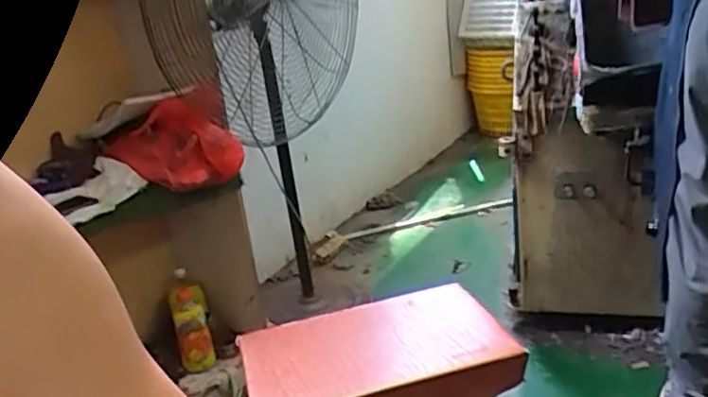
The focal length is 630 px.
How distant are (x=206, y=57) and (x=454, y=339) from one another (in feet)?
3.269

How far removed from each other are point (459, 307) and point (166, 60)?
0.941m

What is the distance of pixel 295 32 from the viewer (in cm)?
180.8

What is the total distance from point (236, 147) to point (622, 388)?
1099 millimetres

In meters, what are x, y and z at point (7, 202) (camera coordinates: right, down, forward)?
(-0.126, 0.002, 0.228)

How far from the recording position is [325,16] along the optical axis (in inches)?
72.55

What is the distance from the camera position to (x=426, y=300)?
97.9 centimetres

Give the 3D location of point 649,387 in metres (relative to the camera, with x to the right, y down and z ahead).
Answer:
(0.713, 0.455, 1.519)

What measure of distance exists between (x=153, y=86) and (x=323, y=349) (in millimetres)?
876

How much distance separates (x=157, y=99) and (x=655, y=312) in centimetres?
136.1

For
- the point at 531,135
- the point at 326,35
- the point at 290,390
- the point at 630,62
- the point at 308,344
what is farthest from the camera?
the point at 326,35

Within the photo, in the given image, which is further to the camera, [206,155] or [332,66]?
[332,66]

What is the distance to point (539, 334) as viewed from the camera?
177.2cm

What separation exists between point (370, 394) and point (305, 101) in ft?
4.077

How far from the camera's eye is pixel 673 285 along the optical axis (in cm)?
125.9

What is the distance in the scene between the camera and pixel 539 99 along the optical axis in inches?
61.22

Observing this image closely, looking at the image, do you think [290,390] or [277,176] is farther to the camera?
[277,176]

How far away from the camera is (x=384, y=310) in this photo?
0.972 metres

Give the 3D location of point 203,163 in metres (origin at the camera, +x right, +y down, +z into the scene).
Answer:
(-0.347, -0.079, 1.447)

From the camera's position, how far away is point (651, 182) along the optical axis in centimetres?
157.9

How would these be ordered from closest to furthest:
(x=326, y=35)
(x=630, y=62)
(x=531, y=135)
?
1. (x=630, y=62)
2. (x=531, y=135)
3. (x=326, y=35)

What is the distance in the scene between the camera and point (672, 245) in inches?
51.10

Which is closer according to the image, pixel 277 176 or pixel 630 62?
pixel 630 62
